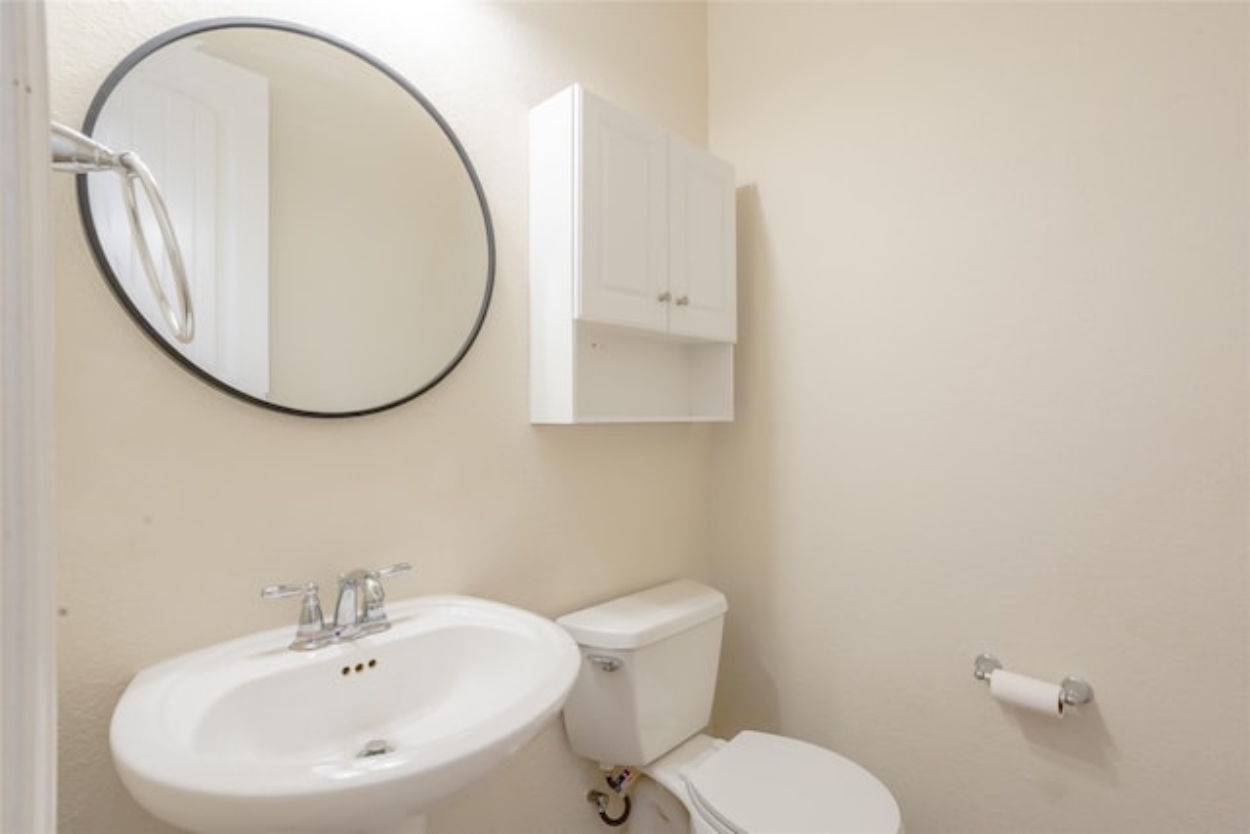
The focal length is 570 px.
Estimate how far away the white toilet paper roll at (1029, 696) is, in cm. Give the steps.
Edges: (988, 682), (1061, 701)
Real size ≈ 14.7 cm
Size in the image = √((1061 - 988)² + (701 - 682)²) = 75 px
Depth = focal length × real size / size in the image = 570 × 14.7 / 75 = 111.7 cm
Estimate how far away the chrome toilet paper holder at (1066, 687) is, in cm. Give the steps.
Edges: (973, 667), (1093, 700)
Real size ≈ 24.3 cm
Size in the image = √((1093 - 973)² + (700 - 667)²) = 124 px
Depth = focal length × real size / size in the image = 570 × 24.3 / 124 = 111.7 cm
